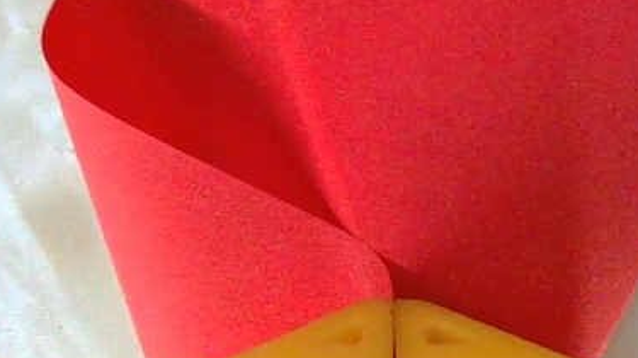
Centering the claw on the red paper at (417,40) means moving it 0.3 cm right and 4.0 cm up.
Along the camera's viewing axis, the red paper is 8.6 cm out.
